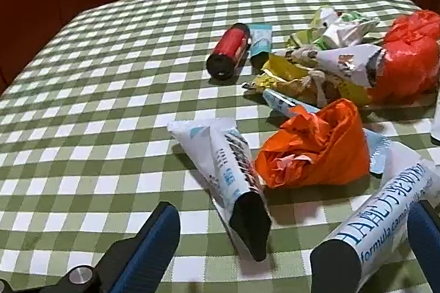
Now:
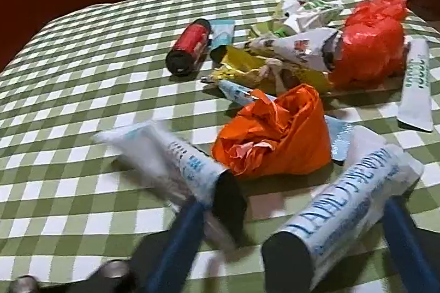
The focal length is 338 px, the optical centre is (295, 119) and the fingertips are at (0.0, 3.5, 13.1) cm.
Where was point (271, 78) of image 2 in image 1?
[313, 89]
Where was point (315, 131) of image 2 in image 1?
[352, 144]
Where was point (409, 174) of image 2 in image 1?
out of view
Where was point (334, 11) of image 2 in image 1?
[371, 23]
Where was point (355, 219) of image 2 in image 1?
[395, 229]
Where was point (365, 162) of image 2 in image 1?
[403, 176]
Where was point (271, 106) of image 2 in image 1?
[312, 120]
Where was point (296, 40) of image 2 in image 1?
[340, 54]
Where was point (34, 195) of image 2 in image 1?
[70, 190]
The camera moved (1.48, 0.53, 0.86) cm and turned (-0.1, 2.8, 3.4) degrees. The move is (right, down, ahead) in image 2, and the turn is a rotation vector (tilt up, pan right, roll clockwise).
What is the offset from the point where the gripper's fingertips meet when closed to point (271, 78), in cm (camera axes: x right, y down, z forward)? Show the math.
Same point in image 1: (313, 89)
Lens distortion: small
Without the rotation = (313, 89) rotated by (0.1, -2.8, -3.4) degrees = (295, 88)
Shift in x = 295 − 271 = 24 px
Pixels from centre = 295 − 295 = 0 px
Depth = (focal length × move right − pixels from centre × move ahead) ÷ shift = (338 × 1.48 − 0 × 0.86) ÷ 24 = (500.24 − 0) ÷ 24 = 500.24 ÷ 24 = 20.8 cm
Right of the camera = (x − centre x) × depth ÷ focal length = (271 − 295) × 20.8 ÷ 338 = -1.5 cm
Down from the camera = (y − centre y) × depth ÷ focal length = (78 − 119) × 20.8 ÷ 338 = -2.5 cm
Offset = (right, down, depth) − fingertips = (-1.5, -2.5, 20.8) − (0.0, 3.5, 13.1) = (-1.5, -6.0, 7.7) cm
Between the fingers? no
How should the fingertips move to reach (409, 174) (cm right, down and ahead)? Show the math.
Same point in image 1: out of view, so can't triangulate
Depth by eye ≈ 15.4 cm
Right of the camera ≈ 5.5 cm
Down from the camera ≈ 2.7 cm
Offset = (right, down, depth) − fingertips = (5.5, 2.7, 15.4) − (0.0, 3.5, 13.1) = (5.5, -0.8, 2.3) cm
Between the fingers? no
